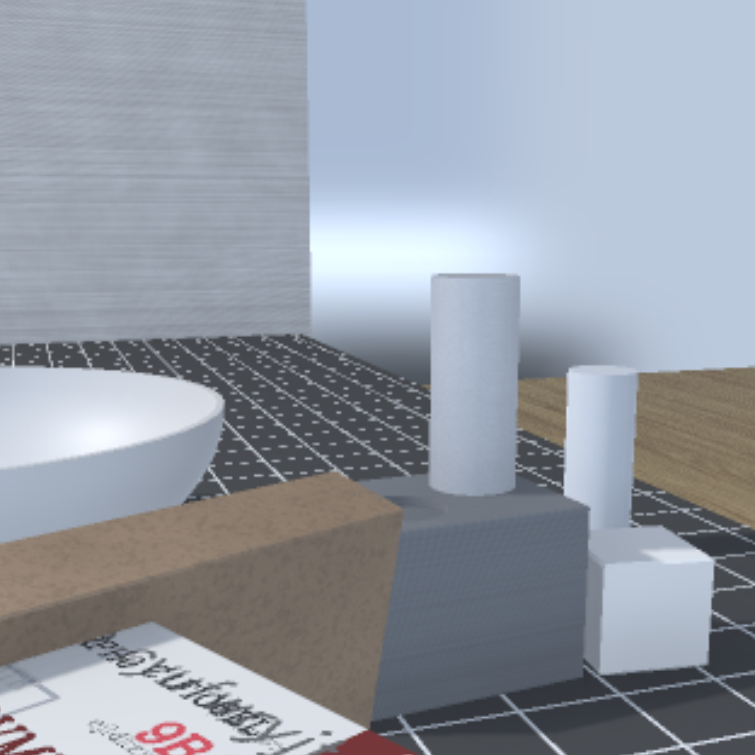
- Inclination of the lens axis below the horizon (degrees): 9
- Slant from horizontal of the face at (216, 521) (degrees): 11
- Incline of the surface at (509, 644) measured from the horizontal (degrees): 90
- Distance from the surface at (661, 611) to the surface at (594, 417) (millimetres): 117
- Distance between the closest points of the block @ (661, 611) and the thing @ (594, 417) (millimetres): 70
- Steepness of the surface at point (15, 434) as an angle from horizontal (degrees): 53
